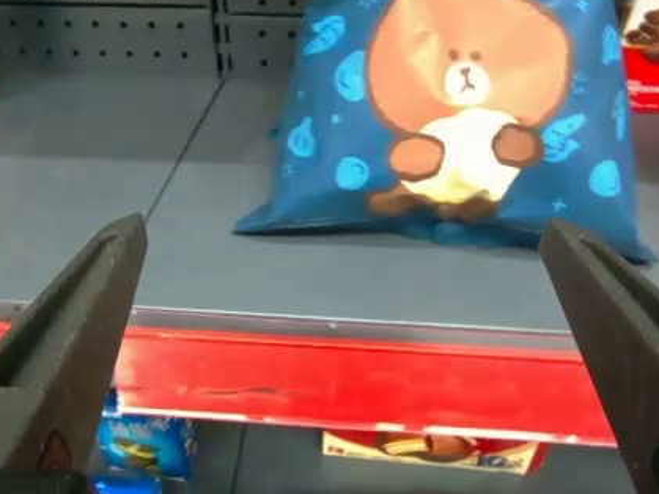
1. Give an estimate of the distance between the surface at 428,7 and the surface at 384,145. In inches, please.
Approx. 2.4 in
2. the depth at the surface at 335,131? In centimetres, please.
Approx. 23.4 cm
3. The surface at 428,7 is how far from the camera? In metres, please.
Approx. 0.221 m
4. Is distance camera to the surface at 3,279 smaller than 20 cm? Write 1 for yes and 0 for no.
0
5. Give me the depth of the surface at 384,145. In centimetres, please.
Approx. 23.1 cm
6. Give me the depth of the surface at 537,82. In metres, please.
Approx. 0.223 m
